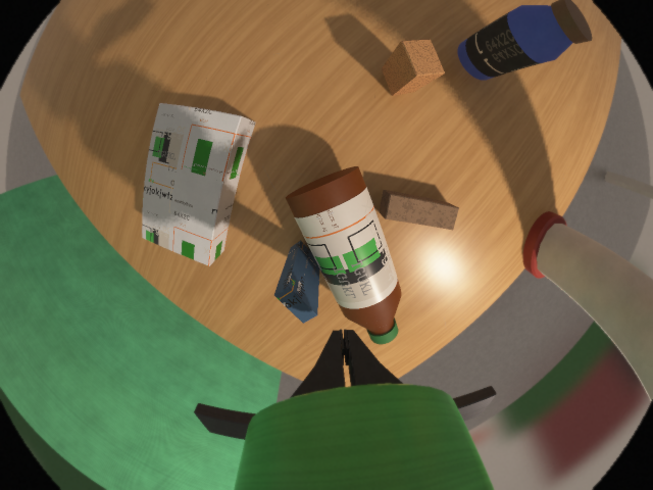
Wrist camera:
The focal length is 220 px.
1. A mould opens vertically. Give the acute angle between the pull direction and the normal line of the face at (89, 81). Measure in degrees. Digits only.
0
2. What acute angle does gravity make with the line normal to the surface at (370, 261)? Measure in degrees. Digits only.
24
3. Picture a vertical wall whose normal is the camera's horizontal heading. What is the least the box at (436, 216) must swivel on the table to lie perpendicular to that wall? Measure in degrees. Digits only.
82
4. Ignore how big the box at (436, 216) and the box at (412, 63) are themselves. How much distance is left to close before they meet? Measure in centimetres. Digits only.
8.2
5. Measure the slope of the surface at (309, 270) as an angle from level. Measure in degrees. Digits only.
90
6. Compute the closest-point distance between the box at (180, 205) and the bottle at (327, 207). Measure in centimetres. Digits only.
4.8
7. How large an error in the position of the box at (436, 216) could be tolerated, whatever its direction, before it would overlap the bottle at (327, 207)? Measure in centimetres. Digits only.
0.6
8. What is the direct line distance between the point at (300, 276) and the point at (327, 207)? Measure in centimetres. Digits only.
5.2
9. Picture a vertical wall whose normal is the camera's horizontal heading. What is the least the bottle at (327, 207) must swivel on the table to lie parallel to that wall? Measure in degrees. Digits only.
67
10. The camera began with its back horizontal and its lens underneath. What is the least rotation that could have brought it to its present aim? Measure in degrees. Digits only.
23
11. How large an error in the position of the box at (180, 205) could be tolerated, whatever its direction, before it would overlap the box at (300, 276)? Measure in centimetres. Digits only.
6.2
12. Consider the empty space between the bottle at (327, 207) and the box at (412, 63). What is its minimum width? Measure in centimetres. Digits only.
7.0
